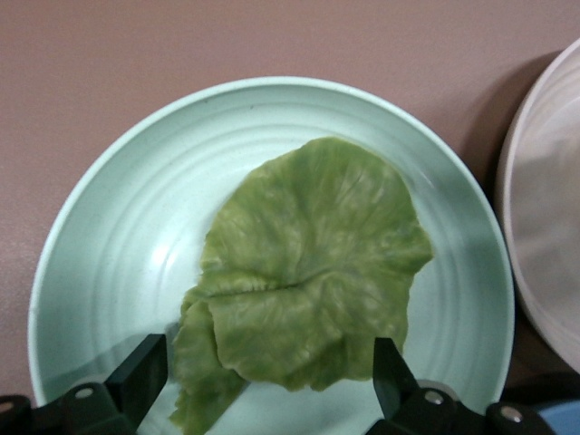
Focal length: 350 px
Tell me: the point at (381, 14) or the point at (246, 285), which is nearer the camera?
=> The point at (246, 285)
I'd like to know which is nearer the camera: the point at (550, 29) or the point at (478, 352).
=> The point at (478, 352)
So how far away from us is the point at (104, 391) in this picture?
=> 10.9 cm
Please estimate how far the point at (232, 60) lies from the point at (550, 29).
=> 18.1 cm
